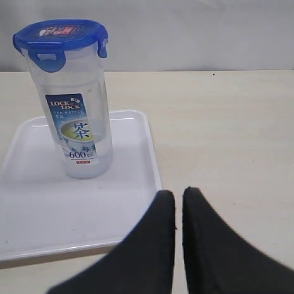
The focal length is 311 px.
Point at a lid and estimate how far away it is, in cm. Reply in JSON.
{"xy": [60, 34], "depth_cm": 28.8}
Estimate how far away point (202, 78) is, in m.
0.65
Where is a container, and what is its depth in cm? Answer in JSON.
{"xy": [79, 120], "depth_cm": 34.0}
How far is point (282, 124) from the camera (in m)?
0.51
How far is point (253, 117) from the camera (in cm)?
53.0
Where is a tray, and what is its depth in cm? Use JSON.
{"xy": [41, 215], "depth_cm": 36.1}
